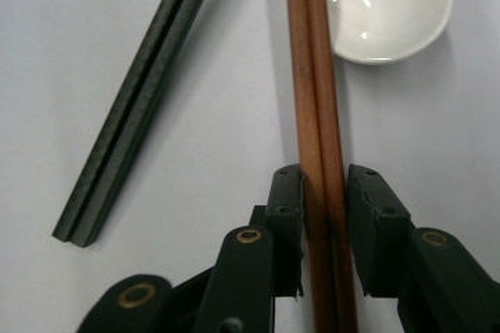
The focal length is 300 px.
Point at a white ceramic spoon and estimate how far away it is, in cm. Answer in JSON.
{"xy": [384, 29], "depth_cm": 9.5}
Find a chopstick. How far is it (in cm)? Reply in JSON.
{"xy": [96, 189], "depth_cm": 10.5}
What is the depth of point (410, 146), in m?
0.110
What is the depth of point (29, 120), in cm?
11.3
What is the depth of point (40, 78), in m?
0.114
